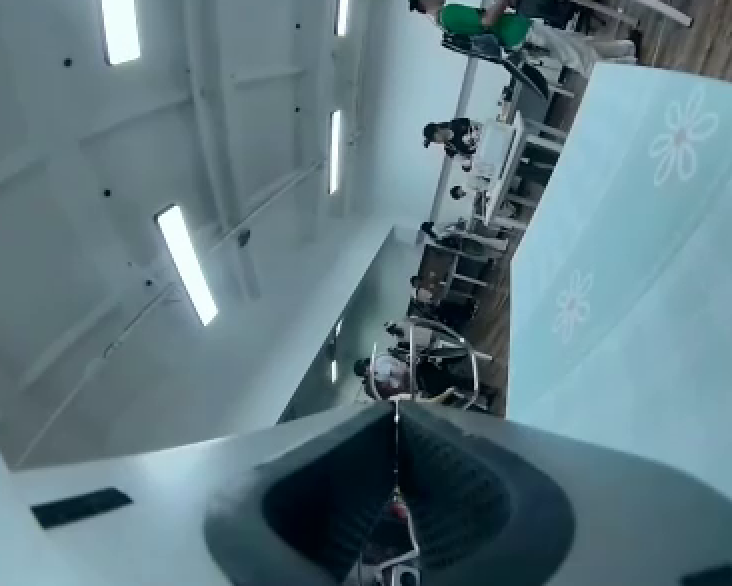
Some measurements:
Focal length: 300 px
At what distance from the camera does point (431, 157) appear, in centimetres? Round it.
That's 438 centimetres.
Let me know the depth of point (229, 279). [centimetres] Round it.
Roughly 376 centimetres from the viewpoint.
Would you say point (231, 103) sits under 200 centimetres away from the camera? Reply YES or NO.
NO
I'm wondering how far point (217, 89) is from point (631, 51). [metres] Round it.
About 3.47 metres.
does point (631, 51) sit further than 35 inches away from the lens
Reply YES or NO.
YES
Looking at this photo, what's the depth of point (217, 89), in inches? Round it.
90 inches, roughly.
